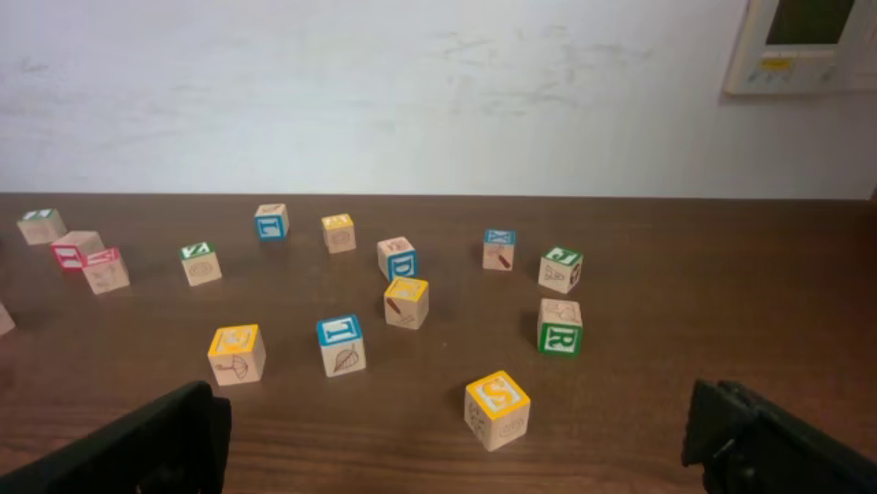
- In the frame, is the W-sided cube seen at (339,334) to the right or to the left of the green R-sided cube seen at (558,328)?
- left
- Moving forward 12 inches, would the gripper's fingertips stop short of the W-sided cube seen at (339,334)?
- nope
